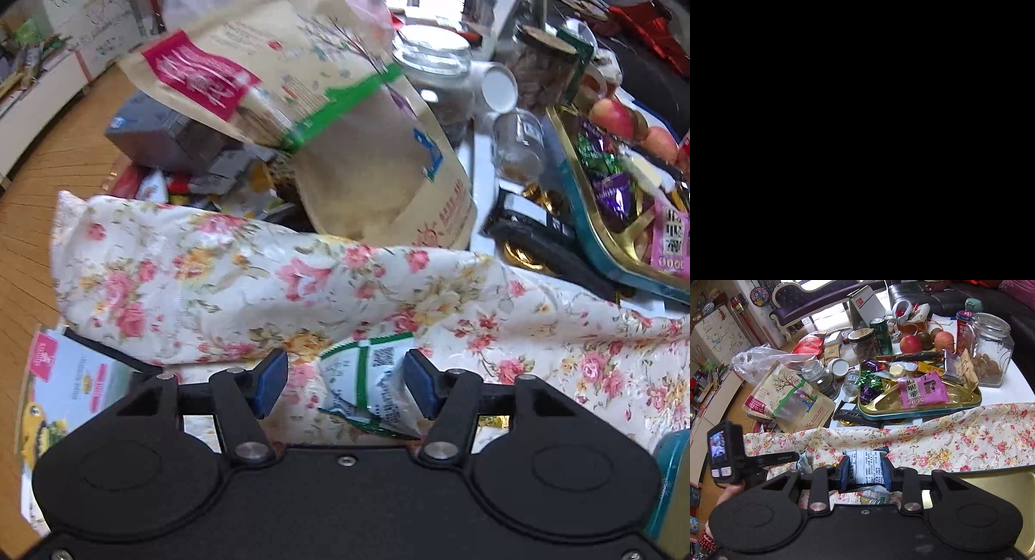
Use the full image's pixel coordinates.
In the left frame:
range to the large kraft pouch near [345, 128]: 16.2 cm
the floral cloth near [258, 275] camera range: 16.0 cm
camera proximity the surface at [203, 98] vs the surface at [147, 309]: the surface at [203, 98]
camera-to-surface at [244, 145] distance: 23.9 cm
